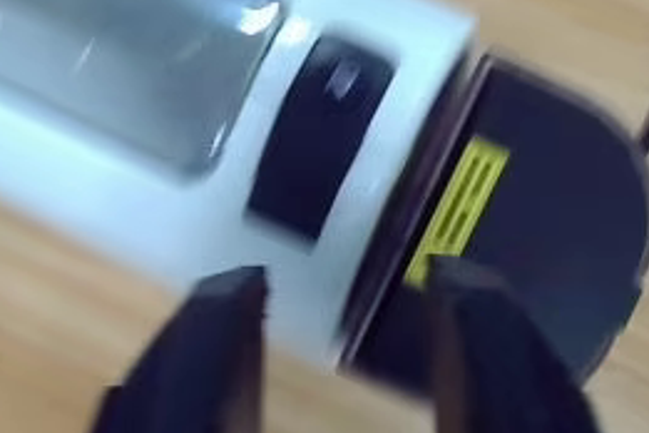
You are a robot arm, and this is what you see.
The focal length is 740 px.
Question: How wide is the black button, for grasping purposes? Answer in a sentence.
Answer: From the image, the width of the black button is estimated at 0.02 m.

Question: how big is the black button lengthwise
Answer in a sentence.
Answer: The longest side of the black button is approximately 0.05 m.

